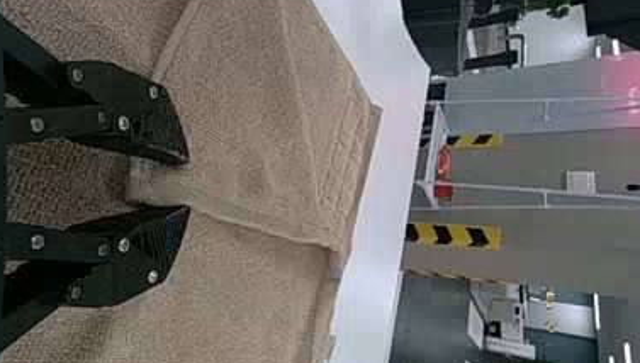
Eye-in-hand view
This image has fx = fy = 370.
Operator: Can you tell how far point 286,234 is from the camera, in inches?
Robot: 10.6 inches.
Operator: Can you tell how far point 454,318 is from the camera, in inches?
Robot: 198.3 inches.
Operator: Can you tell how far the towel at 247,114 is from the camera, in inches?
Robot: 9.6 inches.
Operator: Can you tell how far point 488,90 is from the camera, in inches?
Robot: 91.3 inches.
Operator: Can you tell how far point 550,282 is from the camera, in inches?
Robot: 90.3 inches.
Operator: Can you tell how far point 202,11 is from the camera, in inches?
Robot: 8.4 inches.
